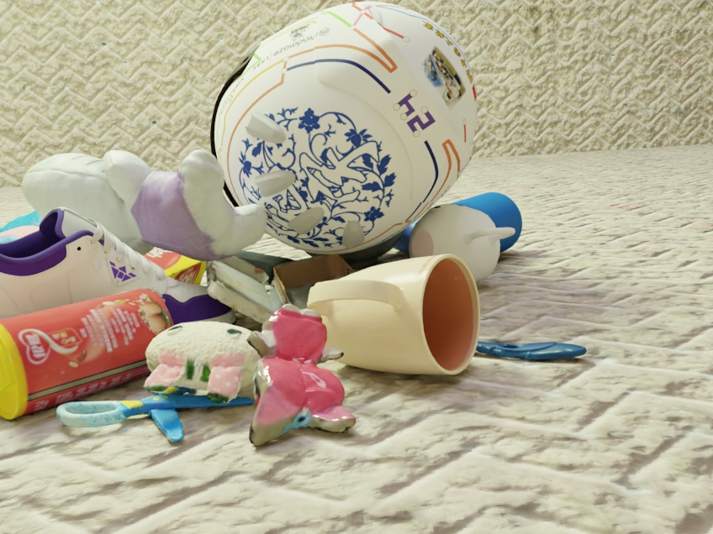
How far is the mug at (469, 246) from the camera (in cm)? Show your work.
Endpoints: (417, 223), (500, 253)
True size ≈ 9.2 cm
Size in pixels = sqrt((500 - 417)^2 + (253 - 223)^2) = 88 px
Focal length ≈ 770 px
Distance from the camera = focal length * true size / size in pixels = 770 * 9.2 / 88 = 80.5 cm
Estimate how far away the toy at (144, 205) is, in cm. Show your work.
Endpoints: (31, 205), (260, 206)
True size ≈ 20.9 cm
Size in pixels = sqrt((260 - 31)^2 + (206 - 205)^2) = 229 px
Distance from the camera = focal length * true size / size in pixels = 770 * 20.9 / 229 = 70.3 cm
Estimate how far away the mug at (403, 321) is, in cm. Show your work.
Endpoints: (306, 305), (479, 305)
True size ≈ 12.4 cm
Size in pixels = 479 - 306 = 173 px
Distance from the camera = focal length * true size / size in pixels = 770 * 12.4 / 173 = 55.2 cm
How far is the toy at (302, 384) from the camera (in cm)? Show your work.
Endpoints: (286, 304), (286, 433)
True size ≈ 8.3 cm
Size in pixels = 433 - 304 = 129 px
Distance from the camera = focal length * true size / size in pixels = 770 * 8.3 / 129 = 49.5 cm
